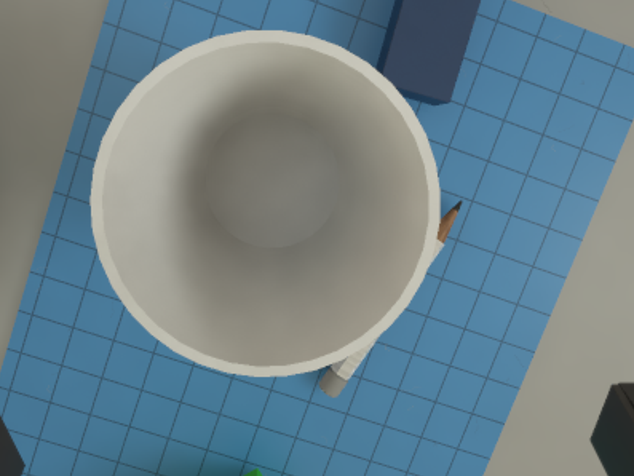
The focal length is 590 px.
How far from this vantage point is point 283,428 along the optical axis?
0.275 m

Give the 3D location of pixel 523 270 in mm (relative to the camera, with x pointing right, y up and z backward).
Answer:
(94, -15, -269)

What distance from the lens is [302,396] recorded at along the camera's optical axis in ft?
0.896

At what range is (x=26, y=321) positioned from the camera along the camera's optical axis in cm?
25.9

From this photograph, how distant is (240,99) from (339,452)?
171 mm

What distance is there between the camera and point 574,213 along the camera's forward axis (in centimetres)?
26.6

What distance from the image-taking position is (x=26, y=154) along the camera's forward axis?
0.248 m

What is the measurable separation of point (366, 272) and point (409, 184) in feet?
0.113

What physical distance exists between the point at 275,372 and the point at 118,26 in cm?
16.4

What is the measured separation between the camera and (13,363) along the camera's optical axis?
262 mm

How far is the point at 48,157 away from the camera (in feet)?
0.818

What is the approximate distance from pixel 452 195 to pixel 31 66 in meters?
0.189

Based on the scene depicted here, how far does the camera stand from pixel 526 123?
0.846 feet

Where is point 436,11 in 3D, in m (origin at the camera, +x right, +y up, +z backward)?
(0.046, 0.087, -0.224)
